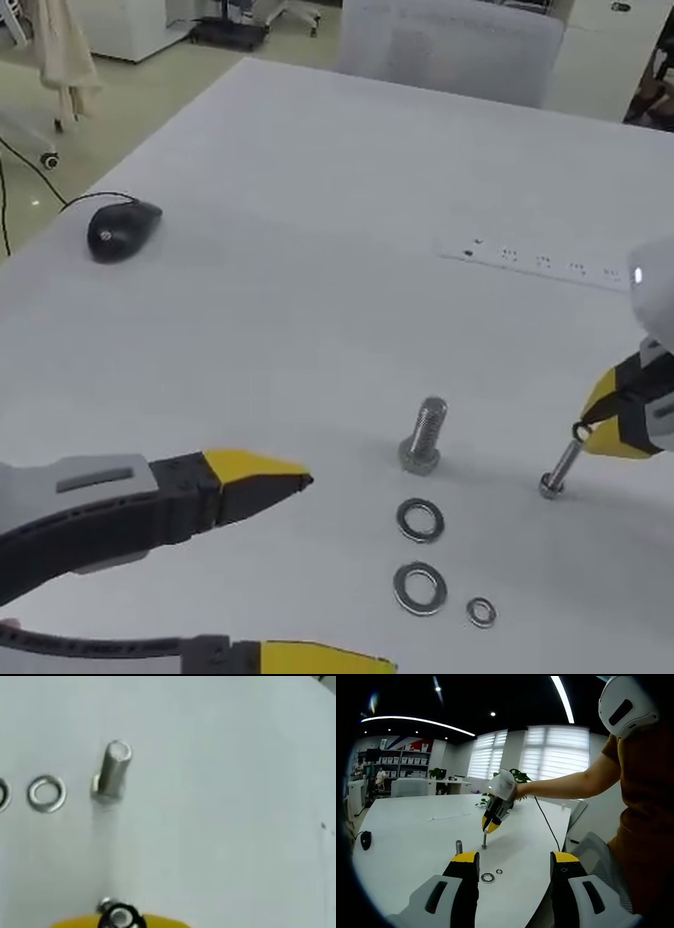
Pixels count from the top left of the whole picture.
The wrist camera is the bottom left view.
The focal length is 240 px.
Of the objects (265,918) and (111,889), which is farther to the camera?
(265,918)

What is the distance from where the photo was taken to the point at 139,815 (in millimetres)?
215

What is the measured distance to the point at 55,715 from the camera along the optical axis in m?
0.221

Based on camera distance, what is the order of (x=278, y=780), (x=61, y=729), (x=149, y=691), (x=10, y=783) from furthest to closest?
(x=278, y=780) > (x=149, y=691) > (x=61, y=729) > (x=10, y=783)

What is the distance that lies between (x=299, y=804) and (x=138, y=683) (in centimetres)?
27.8

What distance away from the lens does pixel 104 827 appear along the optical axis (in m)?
0.200

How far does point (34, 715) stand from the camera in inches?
8.35

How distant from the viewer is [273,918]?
0.236 m

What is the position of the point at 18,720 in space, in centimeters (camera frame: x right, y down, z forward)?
(-15.2, -9.0, 20.4)

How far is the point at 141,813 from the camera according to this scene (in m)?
0.217

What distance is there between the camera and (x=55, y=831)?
182 millimetres

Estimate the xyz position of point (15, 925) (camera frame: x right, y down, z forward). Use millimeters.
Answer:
(-116, 100, 143)

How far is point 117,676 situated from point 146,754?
0.122 meters

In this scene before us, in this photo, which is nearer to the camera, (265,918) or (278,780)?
(265,918)

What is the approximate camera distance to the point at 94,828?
0.643 feet

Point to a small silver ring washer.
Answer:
[120, 919]

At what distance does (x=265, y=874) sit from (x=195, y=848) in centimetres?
9.7

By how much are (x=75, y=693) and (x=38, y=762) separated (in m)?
0.101
